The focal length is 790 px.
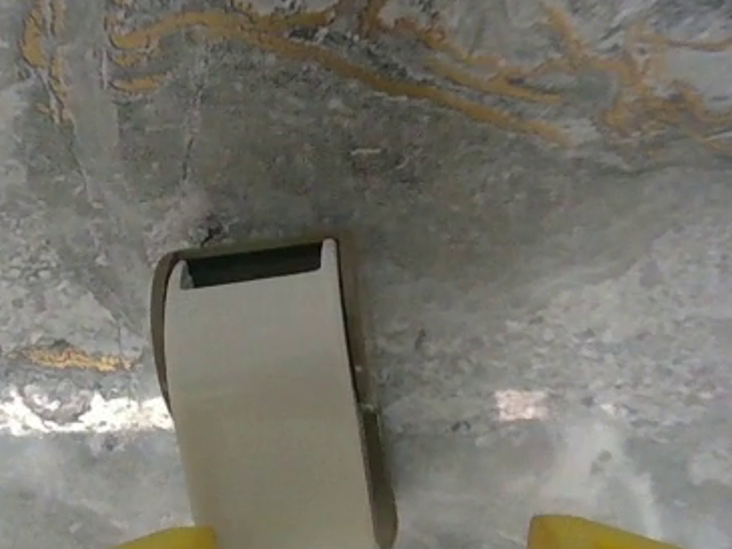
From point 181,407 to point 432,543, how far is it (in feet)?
0.22

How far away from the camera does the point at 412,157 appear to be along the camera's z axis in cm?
11.6

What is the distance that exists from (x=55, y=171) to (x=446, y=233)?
2.33 inches

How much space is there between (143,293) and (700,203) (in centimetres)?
8.7

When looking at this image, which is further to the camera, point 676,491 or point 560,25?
point 676,491

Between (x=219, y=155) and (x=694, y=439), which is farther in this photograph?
(x=694, y=439)

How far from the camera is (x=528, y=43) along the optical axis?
0.360 ft

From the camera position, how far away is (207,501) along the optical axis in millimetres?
95

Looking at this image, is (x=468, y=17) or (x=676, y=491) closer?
(x=468, y=17)

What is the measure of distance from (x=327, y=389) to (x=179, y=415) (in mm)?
18

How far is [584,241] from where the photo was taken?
0.398 feet

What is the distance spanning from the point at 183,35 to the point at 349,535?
0.07 metres

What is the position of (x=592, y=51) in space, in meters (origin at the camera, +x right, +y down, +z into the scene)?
(0.032, -0.032, 0.110)

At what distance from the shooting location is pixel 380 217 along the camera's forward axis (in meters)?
0.12

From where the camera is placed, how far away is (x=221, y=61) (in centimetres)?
11.0

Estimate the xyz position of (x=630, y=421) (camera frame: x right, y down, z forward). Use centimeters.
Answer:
(4.5, 2.5, 13.4)

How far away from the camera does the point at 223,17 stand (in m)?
0.11

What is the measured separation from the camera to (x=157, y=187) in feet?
0.38

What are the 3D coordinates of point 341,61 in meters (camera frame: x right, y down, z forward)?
(-0.003, -0.030, 0.110)

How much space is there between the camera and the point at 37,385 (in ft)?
0.42

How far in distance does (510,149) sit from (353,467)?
2.04 inches
